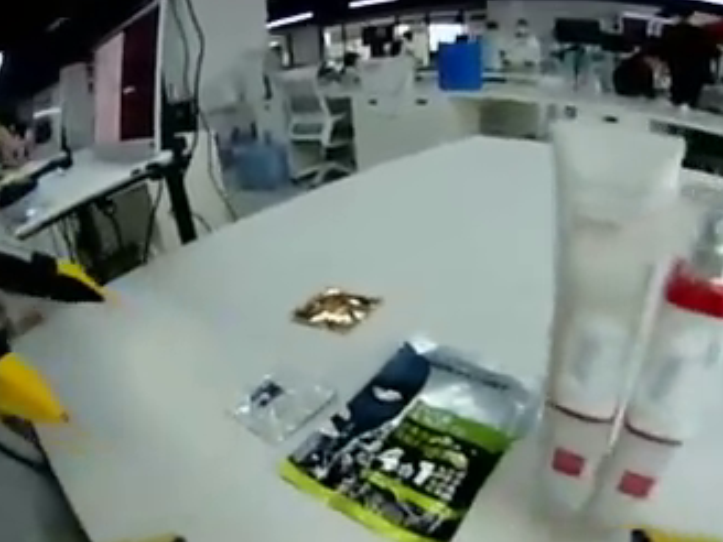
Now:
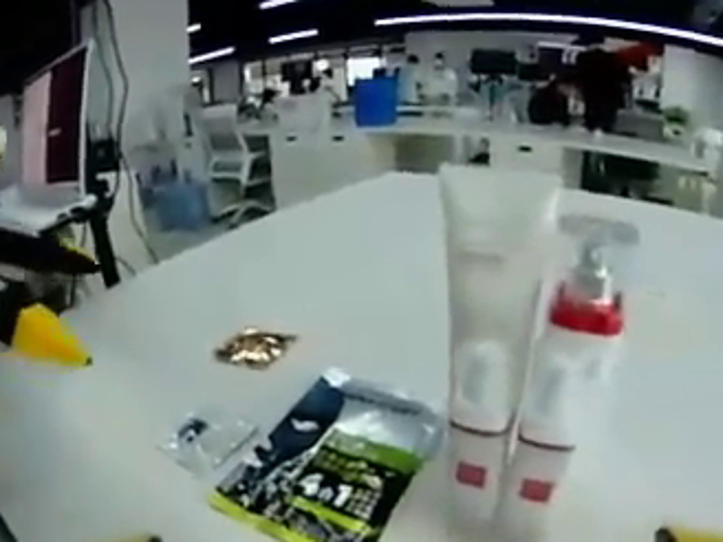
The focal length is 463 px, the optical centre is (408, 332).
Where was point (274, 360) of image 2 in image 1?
[356, 323]
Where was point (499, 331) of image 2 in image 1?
[610, 306]
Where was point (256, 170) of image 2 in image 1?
[338, 133]
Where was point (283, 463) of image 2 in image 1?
[361, 435]
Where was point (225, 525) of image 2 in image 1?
[296, 499]
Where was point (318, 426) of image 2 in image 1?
[401, 396]
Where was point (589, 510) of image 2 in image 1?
[680, 506]
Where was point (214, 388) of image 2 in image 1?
[291, 351]
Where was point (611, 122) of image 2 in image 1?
[696, 97]
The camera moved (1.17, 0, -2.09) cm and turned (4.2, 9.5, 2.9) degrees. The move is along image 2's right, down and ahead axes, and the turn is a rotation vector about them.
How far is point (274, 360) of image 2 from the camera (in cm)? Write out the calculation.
Match in image 1: (356, 323)
Lens distortion: small
Without the rotation = (356, 323) rotated by (-4.2, -9.5, -2.9) degrees = (276, 362)
Disparity in x = 276 - 274 = 2 px, too small to triangulate
Depth by eye ≈ 41.2 cm
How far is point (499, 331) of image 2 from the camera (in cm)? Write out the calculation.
Match in image 1: (610, 306)
Lens distortion: too large to triangulate
Depth by eye ≈ 23.8 cm
